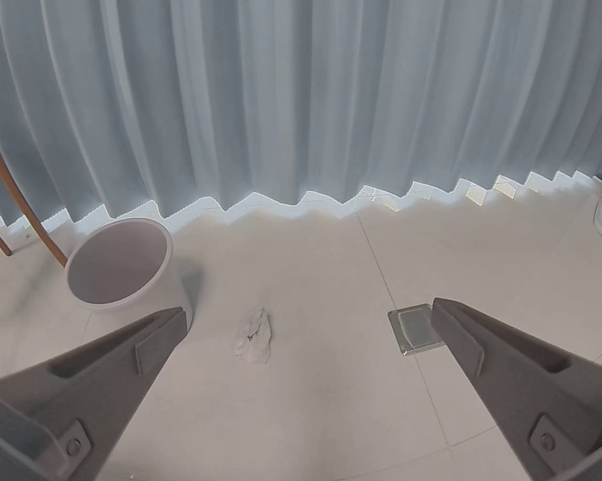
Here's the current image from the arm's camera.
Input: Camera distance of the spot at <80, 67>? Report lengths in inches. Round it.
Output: 20 inches
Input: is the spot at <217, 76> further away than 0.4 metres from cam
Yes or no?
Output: yes
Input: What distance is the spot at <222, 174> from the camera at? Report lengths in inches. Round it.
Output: 31 inches
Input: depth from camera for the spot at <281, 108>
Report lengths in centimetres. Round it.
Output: 66 centimetres
